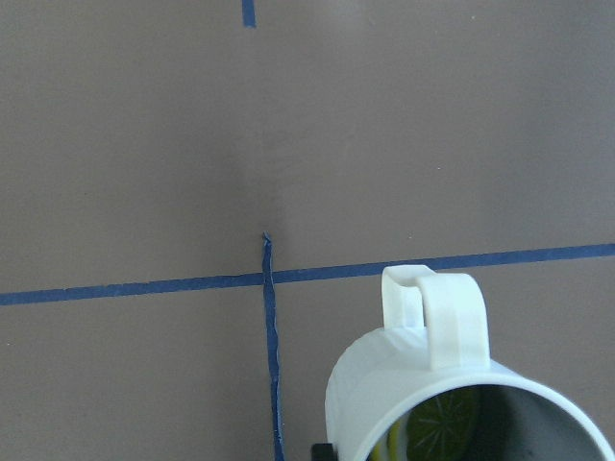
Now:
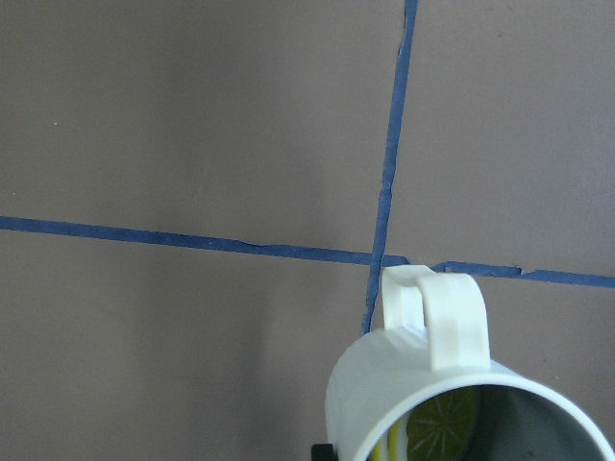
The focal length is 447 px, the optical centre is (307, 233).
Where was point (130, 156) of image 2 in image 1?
[507, 184]
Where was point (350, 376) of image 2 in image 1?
moved
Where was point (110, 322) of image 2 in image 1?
[511, 343]
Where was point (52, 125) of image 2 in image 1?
[437, 171]
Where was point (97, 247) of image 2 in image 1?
[490, 273]
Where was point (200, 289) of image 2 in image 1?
[588, 297]
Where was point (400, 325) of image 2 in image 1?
moved
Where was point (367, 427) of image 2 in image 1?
moved
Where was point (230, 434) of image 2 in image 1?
out of view
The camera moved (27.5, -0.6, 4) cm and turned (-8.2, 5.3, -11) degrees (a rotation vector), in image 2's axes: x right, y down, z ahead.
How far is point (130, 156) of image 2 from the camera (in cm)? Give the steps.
In image 1: (507, 184)
Lens distortion: small
With the camera's turn undone = (507, 184) rotated by (8.2, -5.3, 11) degrees = (474, 156)
Shift in x = 474 - 130 = 344 px
Pixels from centre = 474 - 307 = 167 px
Depth = (focal length * move right - pixels from centre * move ahead) / shift = (447 * 27.5 - 167 * 4) / 344 = (12292.5 - 668) / 344 = 11624.5 / 344 = 33.8 cm
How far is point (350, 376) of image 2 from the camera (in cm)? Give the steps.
In image 1: it moved, so can't triangulate
Estimated depth: about 19.3 cm
